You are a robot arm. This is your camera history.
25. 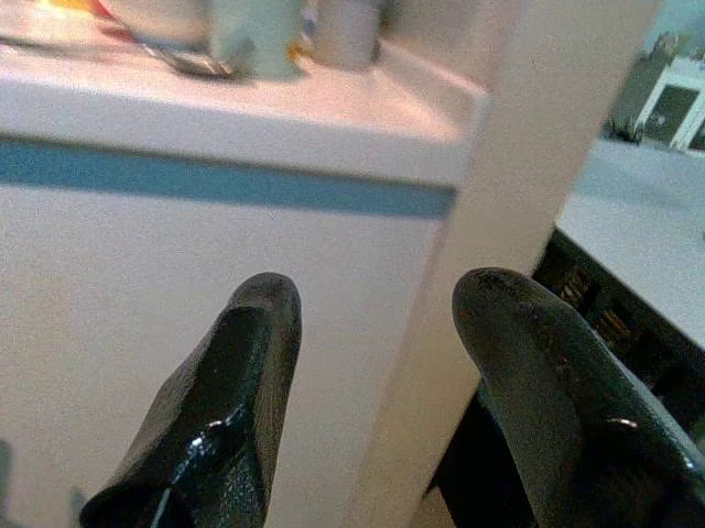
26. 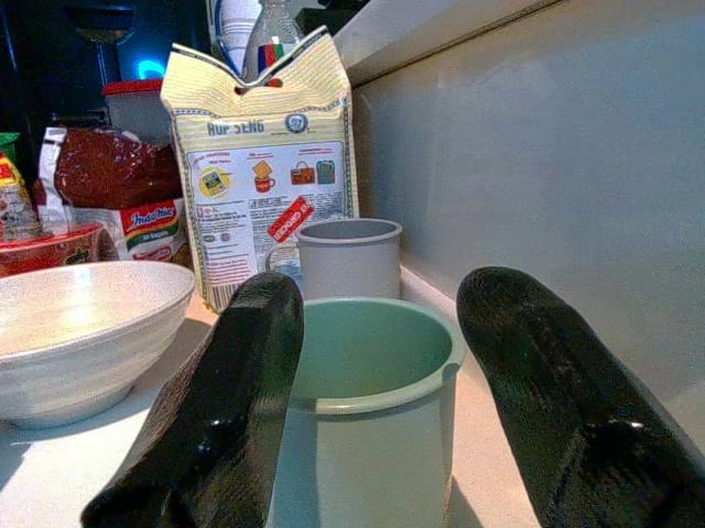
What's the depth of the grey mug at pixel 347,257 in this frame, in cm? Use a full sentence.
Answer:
Along the camera's viewing axis, the grey mug at pixel 347,257 is 32.9 cm out.
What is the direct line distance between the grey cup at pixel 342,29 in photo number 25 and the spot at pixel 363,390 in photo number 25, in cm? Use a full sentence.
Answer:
Between the grey cup at pixel 342,29 in photo number 25 and the spot at pixel 363,390 in photo number 25, the distance is 42.9 cm.
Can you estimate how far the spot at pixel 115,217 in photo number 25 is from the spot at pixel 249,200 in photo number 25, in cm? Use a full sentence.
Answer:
The segment joining the spot at pixel 249,200 in photo number 25 and the spot at pixel 115,217 in photo number 25 has a length of 9.9 cm.
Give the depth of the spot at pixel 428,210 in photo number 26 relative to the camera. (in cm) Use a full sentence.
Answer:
Looking through the camera, the spot at pixel 428,210 in photo number 26 is about 33.5 cm away.
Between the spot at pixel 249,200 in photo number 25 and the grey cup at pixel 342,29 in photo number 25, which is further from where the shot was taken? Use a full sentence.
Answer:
Of the two, the grey cup at pixel 342,29 in photo number 25 and the spot at pixel 249,200 in photo number 25, the farther is the grey cup at pixel 342,29 in photo number 25.
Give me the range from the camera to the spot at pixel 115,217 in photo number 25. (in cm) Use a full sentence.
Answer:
The camera sees the spot at pixel 115,217 in photo number 25 at a depth of 33.2 cm.
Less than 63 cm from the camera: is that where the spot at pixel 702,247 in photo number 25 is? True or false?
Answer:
True
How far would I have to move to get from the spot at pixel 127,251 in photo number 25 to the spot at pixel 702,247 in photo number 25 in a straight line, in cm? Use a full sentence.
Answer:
distance from the spot at pixel 127,251 in photo number 25 to the spot at pixel 702,247 in photo number 25 is roughly 57.8 cm
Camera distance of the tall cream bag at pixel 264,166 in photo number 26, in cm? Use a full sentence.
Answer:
The camera's distance to the tall cream bag at pixel 264,166 in photo number 26 comes out to 37.3 cm.
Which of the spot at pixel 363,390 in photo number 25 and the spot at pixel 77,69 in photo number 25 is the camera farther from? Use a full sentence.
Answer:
Of the two, the spot at pixel 363,390 in photo number 25 and the spot at pixel 77,69 in photo number 25, the farther is the spot at pixel 363,390 in photo number 25.
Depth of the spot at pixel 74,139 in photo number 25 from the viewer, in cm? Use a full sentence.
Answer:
The depth of the spot at pixel 74,139 in photo number 25 is 28.2 cm.
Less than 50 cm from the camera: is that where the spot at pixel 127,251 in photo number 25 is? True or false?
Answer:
True
